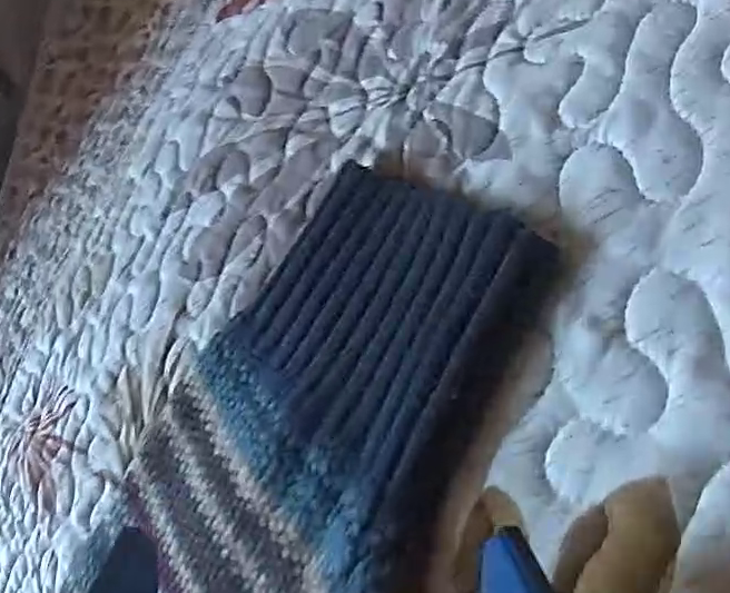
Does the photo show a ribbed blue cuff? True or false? True
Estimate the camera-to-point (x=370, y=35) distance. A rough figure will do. ~262 mm
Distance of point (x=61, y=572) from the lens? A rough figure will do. ~273 mm
